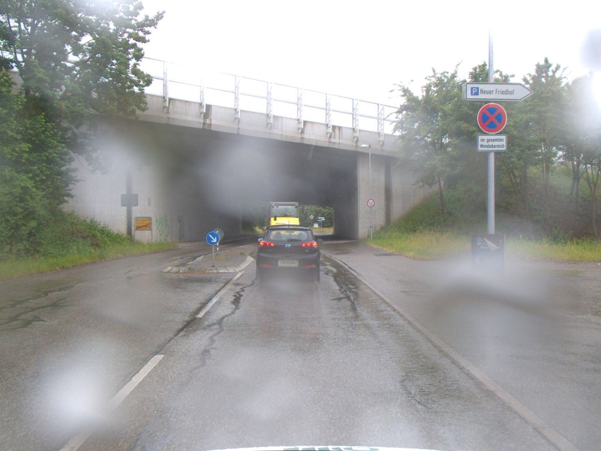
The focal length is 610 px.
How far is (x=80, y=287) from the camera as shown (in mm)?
14501

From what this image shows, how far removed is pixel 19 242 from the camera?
2009 cm

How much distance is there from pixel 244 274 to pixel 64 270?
6.26 metres

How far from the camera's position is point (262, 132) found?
41.9 meters

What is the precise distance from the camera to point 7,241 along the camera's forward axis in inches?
728

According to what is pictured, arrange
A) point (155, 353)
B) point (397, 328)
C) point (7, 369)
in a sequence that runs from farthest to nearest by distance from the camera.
1. point (397, 328)
2. point (155, 353)
3. point (7, 369)

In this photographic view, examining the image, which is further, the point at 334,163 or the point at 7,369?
the point at 334,163

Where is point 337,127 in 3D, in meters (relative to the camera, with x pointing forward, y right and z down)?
(45.38, 2.75, -6.99)

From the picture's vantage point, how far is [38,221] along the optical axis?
19.6 metres

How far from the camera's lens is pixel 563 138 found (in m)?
31.2

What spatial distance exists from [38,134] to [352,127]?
91.5 feet

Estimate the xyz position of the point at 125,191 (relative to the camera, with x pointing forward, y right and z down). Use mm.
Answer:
(37445, -10812, -2013)

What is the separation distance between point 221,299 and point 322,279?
4.79 metres

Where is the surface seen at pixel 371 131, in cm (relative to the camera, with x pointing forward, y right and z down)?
(4718, 556, -695)

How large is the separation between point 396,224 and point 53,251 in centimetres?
2980

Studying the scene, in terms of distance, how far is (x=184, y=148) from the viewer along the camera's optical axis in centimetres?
4522

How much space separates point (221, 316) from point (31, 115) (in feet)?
47.4

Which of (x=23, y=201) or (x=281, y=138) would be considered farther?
(x=281, y=138)

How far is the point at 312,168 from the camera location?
55.4 meters

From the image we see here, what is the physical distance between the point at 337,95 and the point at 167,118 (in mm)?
13632

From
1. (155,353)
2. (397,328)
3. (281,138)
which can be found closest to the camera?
(155,353)

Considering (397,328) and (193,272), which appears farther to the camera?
(193,272)

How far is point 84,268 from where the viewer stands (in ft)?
67.5
